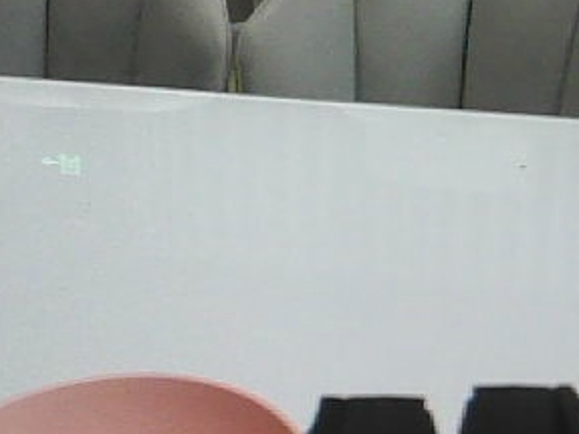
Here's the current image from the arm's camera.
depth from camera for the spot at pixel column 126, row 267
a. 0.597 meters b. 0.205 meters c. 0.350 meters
a. 0.597 meters
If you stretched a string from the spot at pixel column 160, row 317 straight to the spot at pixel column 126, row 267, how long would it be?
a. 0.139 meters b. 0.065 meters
b. 0.065 meters
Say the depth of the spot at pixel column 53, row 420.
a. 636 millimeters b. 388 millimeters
b. 388 millimeters
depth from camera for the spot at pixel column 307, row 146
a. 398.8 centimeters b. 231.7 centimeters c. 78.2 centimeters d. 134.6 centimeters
c. 78.2 centimeters
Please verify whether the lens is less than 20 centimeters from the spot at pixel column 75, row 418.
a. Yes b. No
b. No
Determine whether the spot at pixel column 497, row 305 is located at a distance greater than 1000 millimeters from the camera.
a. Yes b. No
b. No
